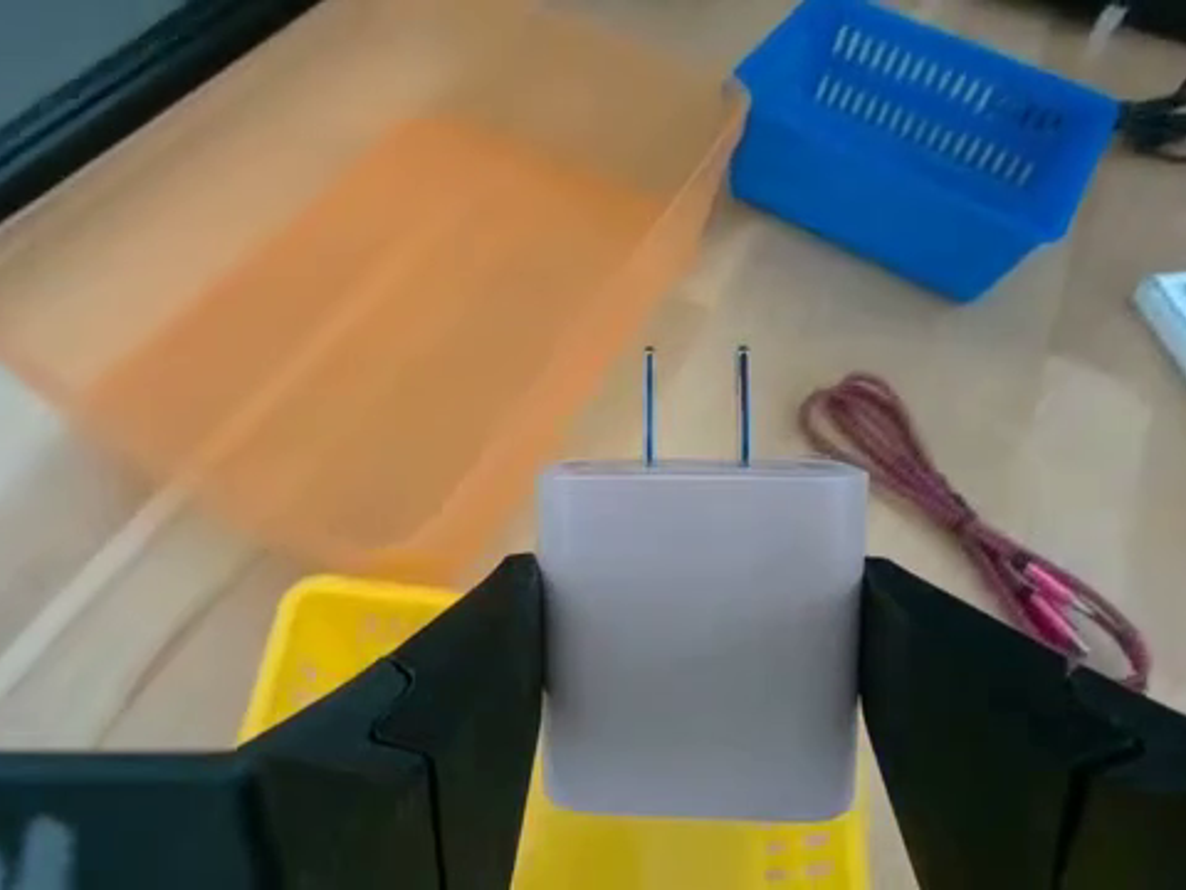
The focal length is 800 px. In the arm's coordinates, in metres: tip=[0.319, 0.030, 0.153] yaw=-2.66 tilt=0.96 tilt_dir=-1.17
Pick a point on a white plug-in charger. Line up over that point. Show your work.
White plug-in charger: at (700, 552)
Spot straight below the gripper: (674, 592)
Offset right in the picture ≈ 0.001 m
Offset up in the picture ≈ 0.000 m
Picture right, in the arm's axes = (cos(yaw), sin(yaw)) = (cos(-2.66), sin(-2.66)) = (-0.886, -0.463)
Picture up, in the arm's axes = (-sin(yaw), cos(yaw)) = (0.463, -0.886)
Move = offset right × picture right + offset up × picture up = 0.001 × (-0.886, -0.463) + 0.000 × (0.463, -0.886) = (-0.001, 0.000) m
New position = tip + move = (0.319, 0.030) + (-0.001, 0.000) = (0.318, 0.030) m
Distance to move = √((-0.001)² + 0.000²) = 0.001 m
Lined up to begin with (within 0.02 m)? 0.001 < 0.02, so yes
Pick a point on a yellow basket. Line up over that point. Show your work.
Yellow basket: at (349, 619)
Spot straight below the gripper: (674, 592)
Offset right in the picture ≈ -0.067 m
Offset up in the picture ≈ 0.041 m (as if seen from straight overhead; perspective puts the point's pixel below the landing spot)
Picture right, in the arm's axes = (cos(yaw), sin(yaw)) = (cos(-2.66), sin(-2.66)) = (-0.886, -0.463)
Picture up, in the arm's axes = (-sin(yaw), cos(yaw)) = (0.463, -0.886)
Move = offset right × picture right + offset up × picture up = -0.067 × (-0.886, -0.463) + 0.041 × (0.463, -0.886) = (0.078, -0.005) m
New position = tip + move = (0.319, 0.030) + (0.078, -0.005) = (0.397, 0.025) m
Distance to move = √(0.078² + (-0.005)²) = 0.078 m
Lined up to begin with (within 0.02 m)? 0.078 ≥ 0.02, so no
